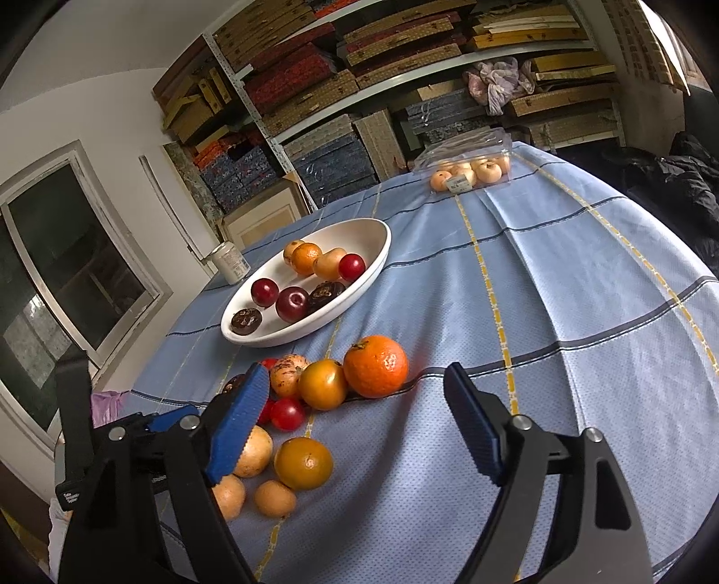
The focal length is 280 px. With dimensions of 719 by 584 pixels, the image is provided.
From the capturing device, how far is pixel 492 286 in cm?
22.1

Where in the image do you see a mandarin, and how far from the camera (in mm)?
(375, 366), 178 mm

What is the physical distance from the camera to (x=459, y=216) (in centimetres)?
34.7

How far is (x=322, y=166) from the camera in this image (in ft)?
4.423

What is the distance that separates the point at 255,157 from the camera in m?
1.409

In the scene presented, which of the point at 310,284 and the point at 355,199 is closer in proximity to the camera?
the point at 310,284

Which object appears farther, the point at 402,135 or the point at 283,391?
the point at 402,135

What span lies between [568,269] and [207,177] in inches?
75.87

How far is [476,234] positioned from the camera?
29.4 cm

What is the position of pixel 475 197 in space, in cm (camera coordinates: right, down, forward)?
(18.1, -14.8, 37.0)

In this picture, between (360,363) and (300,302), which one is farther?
(300,302)

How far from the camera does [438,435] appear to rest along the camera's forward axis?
0.476 feet

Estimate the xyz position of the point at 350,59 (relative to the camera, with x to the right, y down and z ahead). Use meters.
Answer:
(-0.021, -1.094, 0.933)

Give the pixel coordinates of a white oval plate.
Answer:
(382, 251)

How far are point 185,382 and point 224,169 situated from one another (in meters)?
1.581

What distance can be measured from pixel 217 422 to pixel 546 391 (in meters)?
0.170

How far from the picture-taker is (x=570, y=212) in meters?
0.234

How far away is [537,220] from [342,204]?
1.555 ft

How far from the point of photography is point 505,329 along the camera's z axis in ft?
0.595
